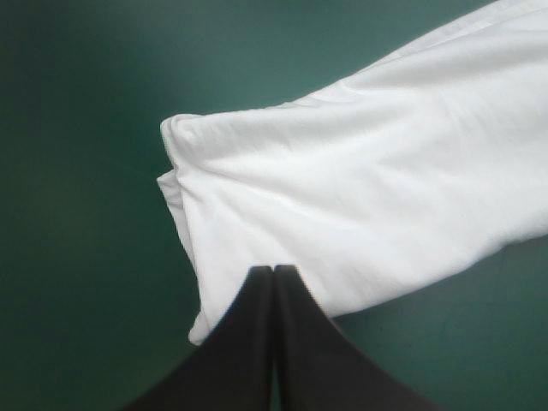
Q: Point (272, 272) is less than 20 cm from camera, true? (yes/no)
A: Yes.
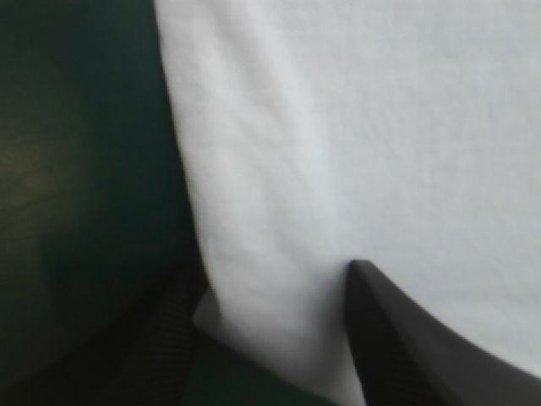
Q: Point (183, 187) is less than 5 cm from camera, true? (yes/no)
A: No.
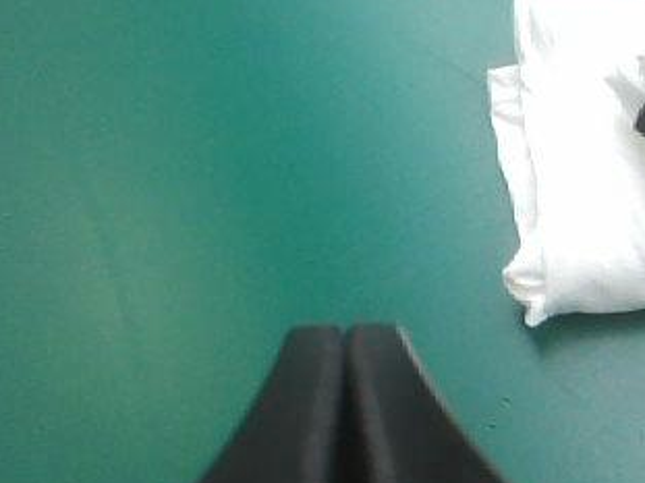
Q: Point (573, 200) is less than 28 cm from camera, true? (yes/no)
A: No.
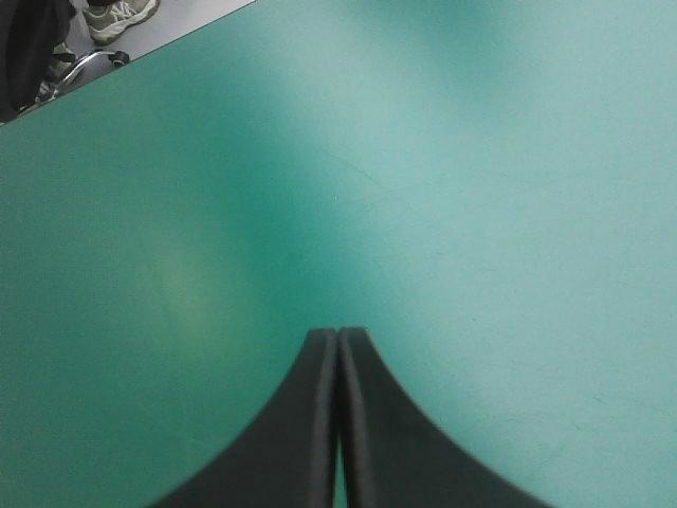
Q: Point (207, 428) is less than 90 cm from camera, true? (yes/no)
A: Yes.
